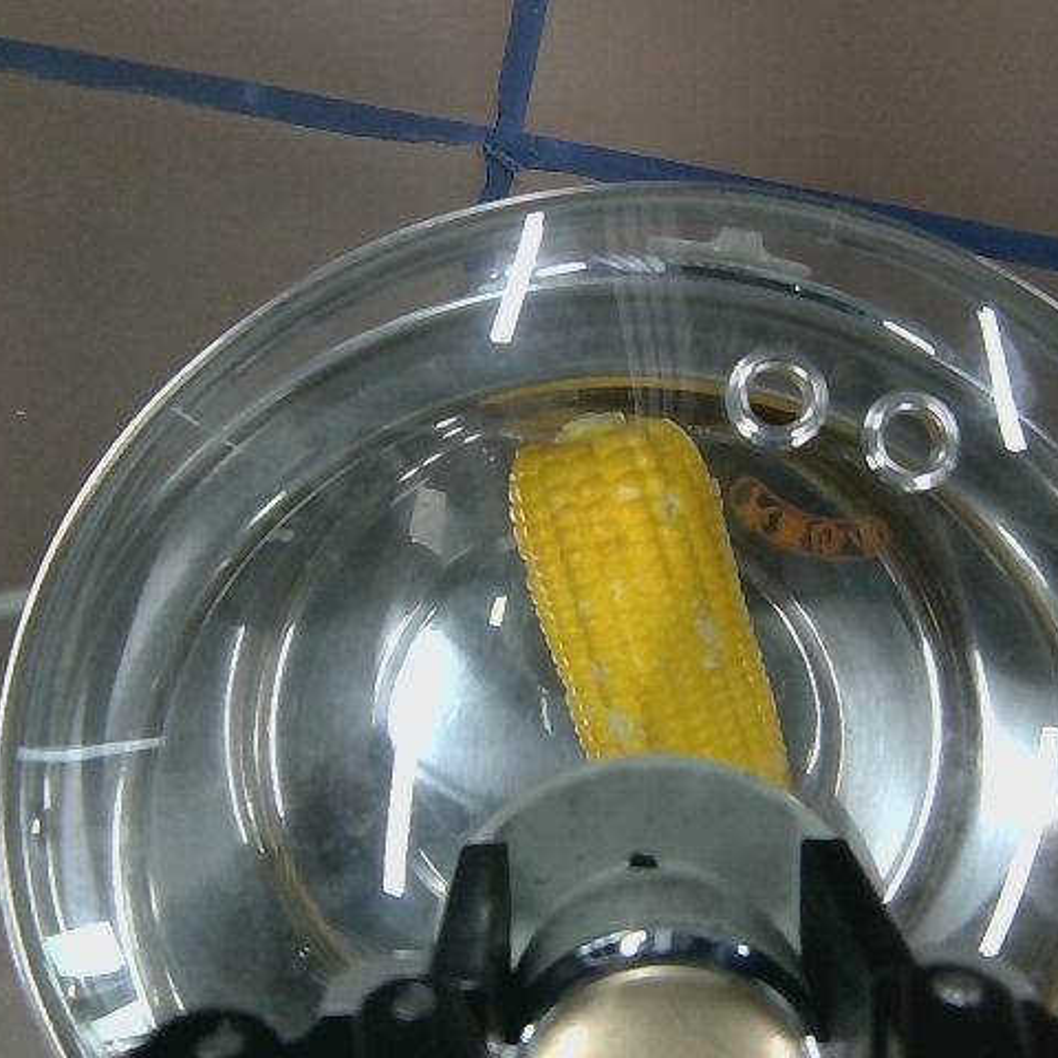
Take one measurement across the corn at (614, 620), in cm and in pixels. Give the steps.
Actual size ≈ 4.8 cm
Edge pixels: (547, 638), (739, 587)
Apparent size = √((739 − 547)² + (638 − 587)²) = 199 px
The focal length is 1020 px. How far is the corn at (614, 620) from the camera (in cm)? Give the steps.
Distance = focal length × actual size / apparent size = 1020 × 4.8 / 199 = 24.6 cm
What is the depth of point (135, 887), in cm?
20.5
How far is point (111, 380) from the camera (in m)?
0.323
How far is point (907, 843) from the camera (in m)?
0.275
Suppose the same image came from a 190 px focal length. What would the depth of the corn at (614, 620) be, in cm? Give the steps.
Distance = focal length × actual size / apparent size = 190 × 4.8 / 199 = 4.6 cm
